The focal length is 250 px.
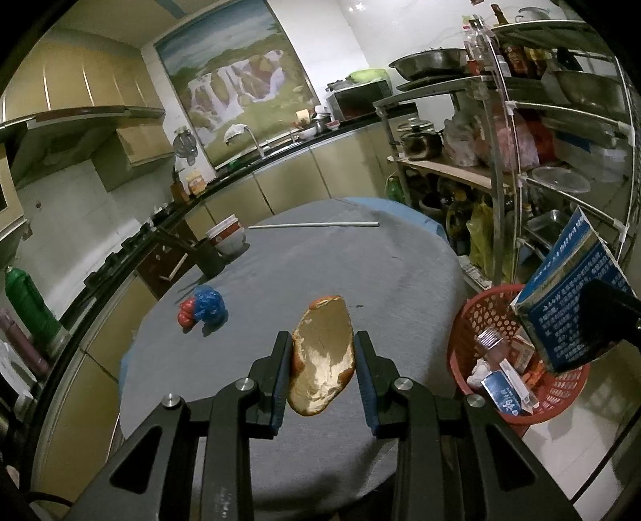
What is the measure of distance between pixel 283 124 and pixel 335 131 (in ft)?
2.151

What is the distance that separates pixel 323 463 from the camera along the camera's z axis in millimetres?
196

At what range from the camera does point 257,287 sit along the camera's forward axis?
523mm

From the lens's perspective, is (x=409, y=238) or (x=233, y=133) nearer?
(x=409, y=238)

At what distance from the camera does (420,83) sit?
2.184 ft

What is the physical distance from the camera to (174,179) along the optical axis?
181.4 centimetres

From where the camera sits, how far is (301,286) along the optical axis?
46.0 centimetres

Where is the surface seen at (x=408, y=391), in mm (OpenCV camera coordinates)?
(29, 38, 71)

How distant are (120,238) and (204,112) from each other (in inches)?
51.00

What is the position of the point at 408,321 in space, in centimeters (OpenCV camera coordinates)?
(11.5, 6.0, 30.0)

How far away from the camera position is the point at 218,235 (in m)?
0.663

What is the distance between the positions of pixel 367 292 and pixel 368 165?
4.811ft

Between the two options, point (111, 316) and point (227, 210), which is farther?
point (227, 210)

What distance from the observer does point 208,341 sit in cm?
43.4

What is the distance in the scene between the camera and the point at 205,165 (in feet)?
6.236

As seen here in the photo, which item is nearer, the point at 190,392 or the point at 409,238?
the point at 190,392

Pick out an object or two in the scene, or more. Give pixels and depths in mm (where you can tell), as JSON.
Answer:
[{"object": "grey cloth", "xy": [360, 273], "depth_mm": 422}, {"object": "blue-and-red bag", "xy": [204, 306], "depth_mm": 448}, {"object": "basket", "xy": [561, 384]}, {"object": "orange peel", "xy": [322, 356], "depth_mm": 107}]

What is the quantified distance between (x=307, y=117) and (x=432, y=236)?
1702 millimetres
